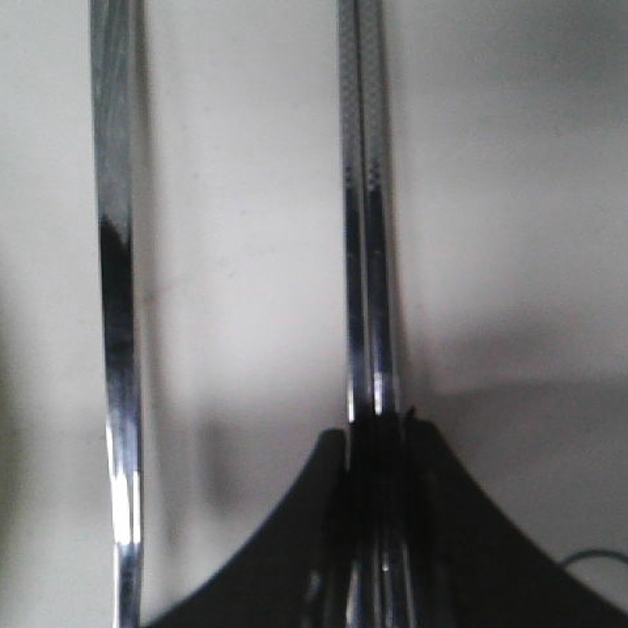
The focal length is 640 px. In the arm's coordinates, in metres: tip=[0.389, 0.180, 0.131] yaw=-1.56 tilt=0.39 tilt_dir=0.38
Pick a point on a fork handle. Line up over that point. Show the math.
Fork handle: at (115, 301)
Going straight down, the gripper lands at: (390, 464)
Gap right in the picture: about -0.056 m
Gap up in the picture: about 0.033 m
Picture right, in the arm's axes = (cos(yaw), sin(yaw)) = (cos(-1.56), sin(-1.56)) = (0.011, -1.000)
Picture up, in the arm's axes = (-sin(yaw), cos(yaw)) = (1.000, 0.011)
Move = gap right * picture right + gap up * picture up = -0.056 * (0.011, -1.000) + 0.033 * (1.000, 0.011) = (0.032, 0.056) m
New position = tip + move = (0.389, 0.180) + (0.032, 0.056) = (0.421, 0.236) m
Length of the move = sqrt(0.032^2 + 0.056^2) = 0.064 m
Lined up before the move (within 0.02 m)? 0.064 >= 0.02, so no
